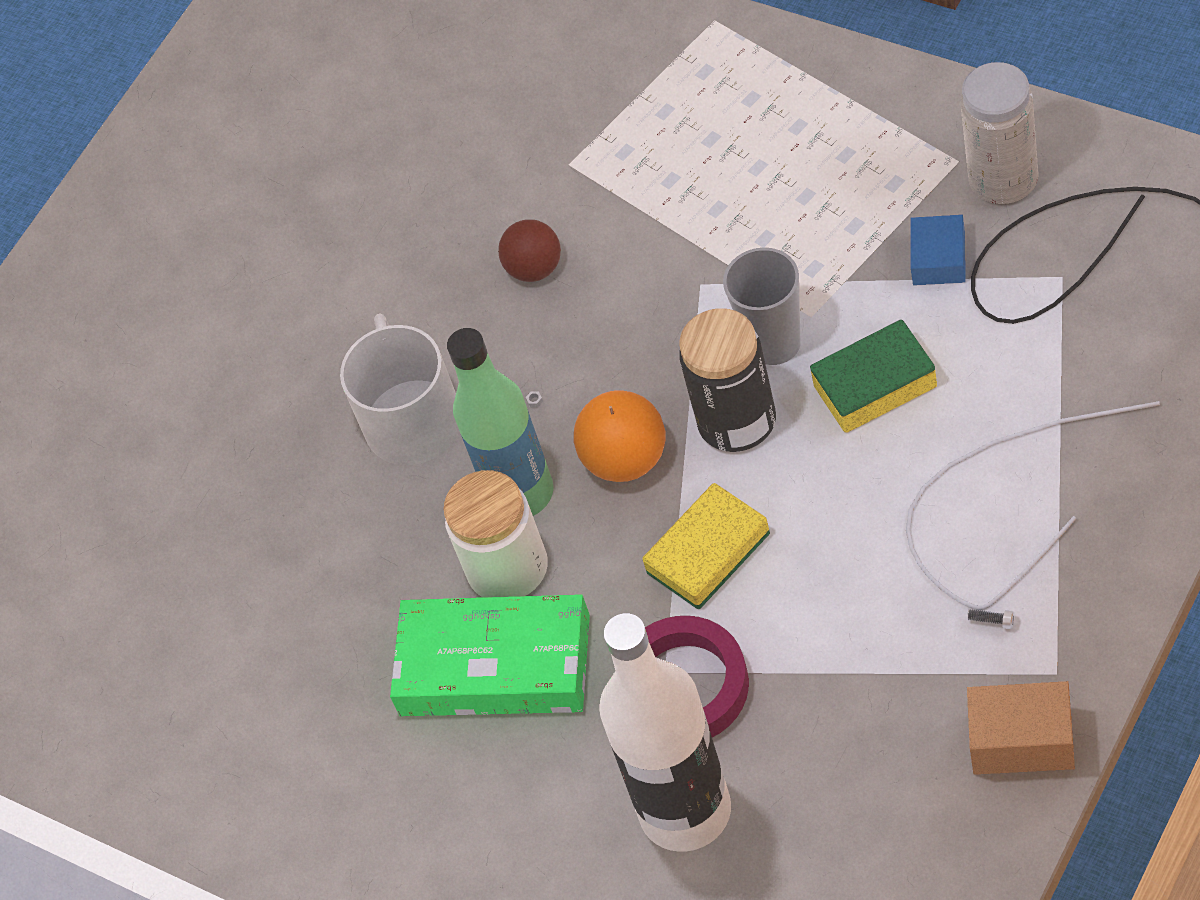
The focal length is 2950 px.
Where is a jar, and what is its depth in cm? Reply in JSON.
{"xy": [999, 133], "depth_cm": 255.4}
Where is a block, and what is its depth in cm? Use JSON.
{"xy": [937, 250], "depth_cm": 259.9}
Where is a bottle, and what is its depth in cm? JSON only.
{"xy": [662, 742], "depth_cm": 220.6}
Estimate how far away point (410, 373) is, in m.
2.639
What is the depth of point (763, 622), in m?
2.461
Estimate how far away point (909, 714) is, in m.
2.394
